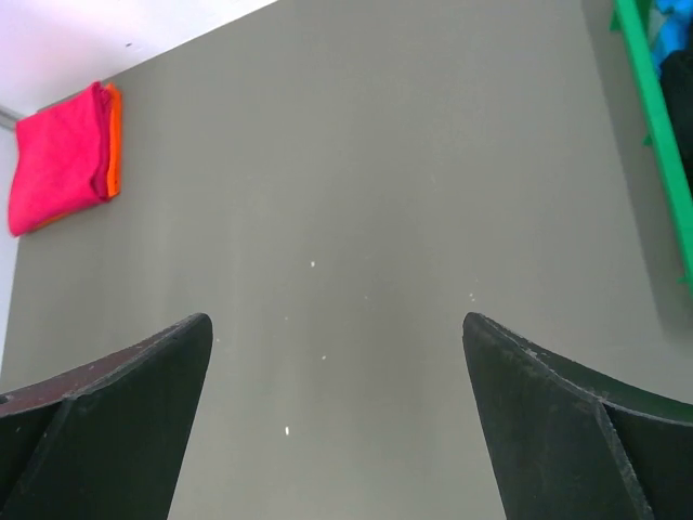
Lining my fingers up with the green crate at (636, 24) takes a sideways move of 24.8 cm to the right.
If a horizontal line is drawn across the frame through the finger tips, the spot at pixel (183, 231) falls above it.
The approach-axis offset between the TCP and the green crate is 29.9 cm.
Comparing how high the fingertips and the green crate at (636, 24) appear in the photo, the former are lower.
